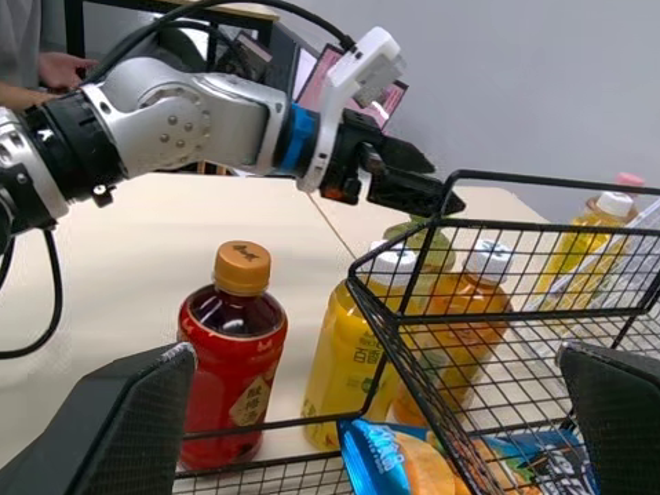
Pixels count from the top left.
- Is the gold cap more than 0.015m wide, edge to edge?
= yes
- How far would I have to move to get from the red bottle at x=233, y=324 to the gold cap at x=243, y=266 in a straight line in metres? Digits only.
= 0.034
